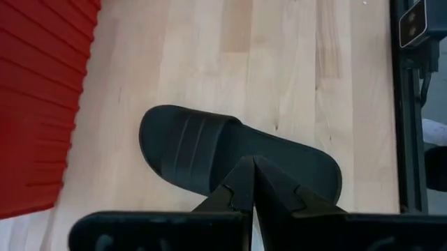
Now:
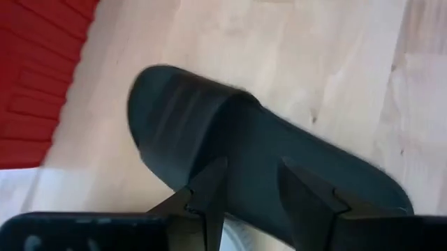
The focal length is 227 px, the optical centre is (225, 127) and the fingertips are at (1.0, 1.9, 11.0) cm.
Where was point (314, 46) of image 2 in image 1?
[267, 79]
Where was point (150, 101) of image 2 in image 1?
[160, 134]
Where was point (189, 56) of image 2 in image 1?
[180, 94]
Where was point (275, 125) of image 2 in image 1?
[254, 135]
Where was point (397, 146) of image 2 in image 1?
[327, 135]
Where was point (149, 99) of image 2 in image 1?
[159, 132]
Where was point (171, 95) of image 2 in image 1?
[182, 127]
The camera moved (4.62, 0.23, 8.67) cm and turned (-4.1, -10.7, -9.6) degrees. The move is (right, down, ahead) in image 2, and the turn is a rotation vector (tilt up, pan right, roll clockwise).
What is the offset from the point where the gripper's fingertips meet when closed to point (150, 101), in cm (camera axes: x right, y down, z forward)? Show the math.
Same point in image 1: (160, 134)
Lens distortion: small
Corrected for the turn = (160, 134) rotated by (4.1, 10.7, 9.6) degrees = (205, 111)
Disparity in x = 205 − 150 = 55 px
Pixels from centre = 205 − 225 = -20 px
Depth = (focal length × move right − pixels from centre × move ahead) ÷ disparity = (227 × 4.62 − (-20) × 8.67) ÷ 55 = (1048.74 − (-173.4)) ÷ 55 = 1222.14 ÷ 55 = 22.2 cm
Right of the camera = (x − centre x) × depth ÷ focal length = (150 − 225) × 22.2 ÷ 227 = -7.3 cm
Down from the camera = (y − centre y) × depth ÷ focal length = (101 − 127) × 22.2 ÷ 227 = -2.5 cm
Offset = (right, down, depth) − fingertips = (-7.3, -2.5, 22.2) − (1.0, 1.9, 11.0) = (-8.3, -4.4, 11.2) cm
Between the fingers? no
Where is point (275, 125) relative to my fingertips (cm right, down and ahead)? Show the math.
Same point in image 1: (254, 135)
Lens distortion: small
Corrected for the turn = (254, 135) rotated by (4.1, 10.7, 9.6) degrees = (298, 127)
Disparity in x = 298 − 275 = 23 px
Pixels from centre = 298 − 225 = 73 px
Depth = (focal length × move right − pixels from centre × move ahead) ÷ disparity = (227 × 4.62 − 73 × 8.67) ÷ 23 = (1048.74 − 632.91) ÷ 23 = 415.83 ÷ 23 = 18.1 cm
Right of the camera = (x − centre x) × depth ÷ focal length = (275 − 225) × 18.1 ÷ 227 = 4.0 cm
Down from the camera = (y − centre y) × depth ÷ focal length = (125 − 127) × 18.1 ÷ 227 = -0.2 cm
Offset = (right, down, depth) − fingertips = (4.0, -0.2, 18.1) − (1.0, 1.9, 11.0) = (3.0, -2.1, 7.1) cm
Between the fingers? no
